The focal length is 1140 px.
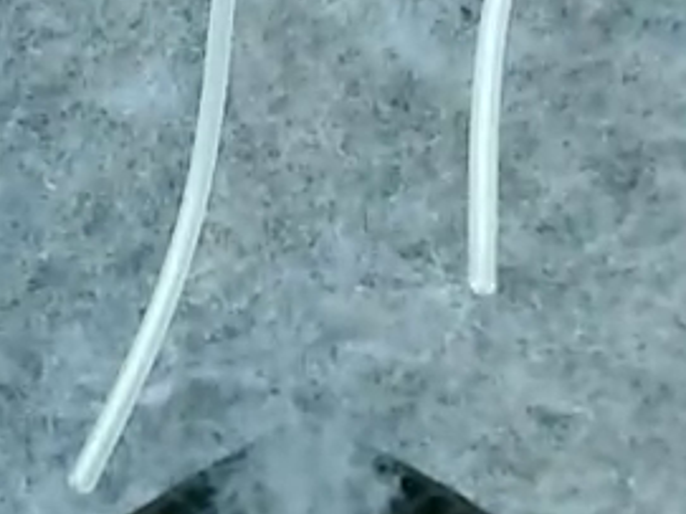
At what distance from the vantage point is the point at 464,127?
14.4 centimetres

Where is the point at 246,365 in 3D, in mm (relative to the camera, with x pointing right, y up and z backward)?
(-13, -14, -151)

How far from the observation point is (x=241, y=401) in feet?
0.494

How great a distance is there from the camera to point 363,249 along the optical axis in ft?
0.483

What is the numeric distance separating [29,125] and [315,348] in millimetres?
56

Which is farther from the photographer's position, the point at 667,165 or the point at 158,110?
the point at 158,110

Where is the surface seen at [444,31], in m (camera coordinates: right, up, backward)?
(0.013, 0.029, -0.146)

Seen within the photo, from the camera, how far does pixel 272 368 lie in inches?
5.90

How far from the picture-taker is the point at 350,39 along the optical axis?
151 millimetres

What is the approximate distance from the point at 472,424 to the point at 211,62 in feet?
0.199

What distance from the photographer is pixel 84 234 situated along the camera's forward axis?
16.1 cm

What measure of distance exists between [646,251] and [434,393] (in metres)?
0.031

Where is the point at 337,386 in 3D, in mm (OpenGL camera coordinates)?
(-1, -17, -146)

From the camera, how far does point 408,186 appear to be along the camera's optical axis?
146 mm

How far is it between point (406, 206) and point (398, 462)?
0.107ft

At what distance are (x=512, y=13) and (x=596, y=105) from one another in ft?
0.052

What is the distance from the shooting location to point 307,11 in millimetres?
153

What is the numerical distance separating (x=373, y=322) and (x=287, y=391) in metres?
0.015

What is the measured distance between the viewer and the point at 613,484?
5.29 inches

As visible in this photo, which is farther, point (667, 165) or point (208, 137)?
point (208, 137)

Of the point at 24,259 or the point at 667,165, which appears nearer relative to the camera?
the point at 667,165
